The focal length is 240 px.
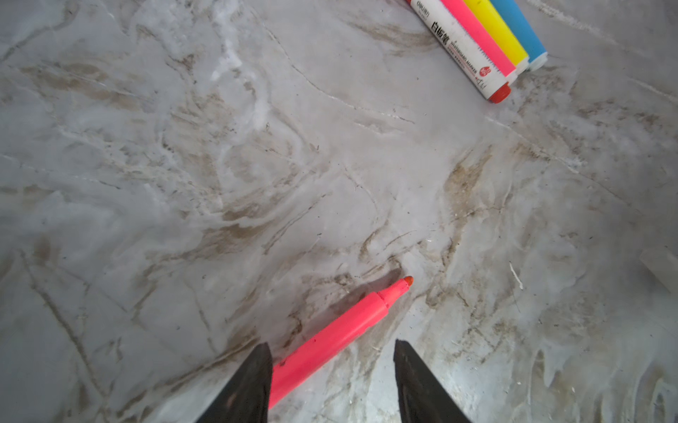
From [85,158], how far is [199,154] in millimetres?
66

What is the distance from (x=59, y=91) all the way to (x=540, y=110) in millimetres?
354

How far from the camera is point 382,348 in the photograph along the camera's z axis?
0.490ft

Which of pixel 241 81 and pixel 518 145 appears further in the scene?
pixel 518 145

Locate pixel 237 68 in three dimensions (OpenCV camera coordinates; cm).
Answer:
(-7.0, -10.4, 17.2)

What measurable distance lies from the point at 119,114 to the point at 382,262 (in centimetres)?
19.5

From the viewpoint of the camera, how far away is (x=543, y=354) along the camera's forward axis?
0.162 meters

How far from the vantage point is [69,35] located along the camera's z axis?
161 mm

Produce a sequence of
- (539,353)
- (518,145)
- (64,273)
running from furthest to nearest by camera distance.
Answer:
(518,145) → (539,353) → (64,273)

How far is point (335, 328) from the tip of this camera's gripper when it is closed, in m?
0.045

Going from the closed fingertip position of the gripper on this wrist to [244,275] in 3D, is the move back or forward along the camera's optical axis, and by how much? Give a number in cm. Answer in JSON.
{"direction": "forward", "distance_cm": 5.3}

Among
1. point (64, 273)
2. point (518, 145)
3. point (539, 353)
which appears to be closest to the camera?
point (64, 273)

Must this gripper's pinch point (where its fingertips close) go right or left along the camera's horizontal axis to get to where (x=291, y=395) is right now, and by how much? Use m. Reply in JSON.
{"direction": "left", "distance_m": 0.025}

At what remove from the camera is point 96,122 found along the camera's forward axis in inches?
6.01

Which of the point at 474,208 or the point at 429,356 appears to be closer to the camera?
the point at 429,356

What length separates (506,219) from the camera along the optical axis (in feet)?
0.583

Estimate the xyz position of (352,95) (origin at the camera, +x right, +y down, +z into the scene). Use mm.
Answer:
(13, -90, 181)

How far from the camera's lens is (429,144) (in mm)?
182

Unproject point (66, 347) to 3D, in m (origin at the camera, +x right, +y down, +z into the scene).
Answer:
(-0.145, 0.063, 0.129)

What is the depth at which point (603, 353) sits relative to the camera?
6.61 inches

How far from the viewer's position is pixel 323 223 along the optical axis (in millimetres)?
160

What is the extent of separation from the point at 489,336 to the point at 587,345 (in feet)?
0.247

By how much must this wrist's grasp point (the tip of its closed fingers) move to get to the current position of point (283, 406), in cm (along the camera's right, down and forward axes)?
(-2.9, 4.8, 4.3)

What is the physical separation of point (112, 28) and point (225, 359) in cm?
22.2

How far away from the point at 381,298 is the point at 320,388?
0.200 ft

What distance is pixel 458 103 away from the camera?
19.2 cm
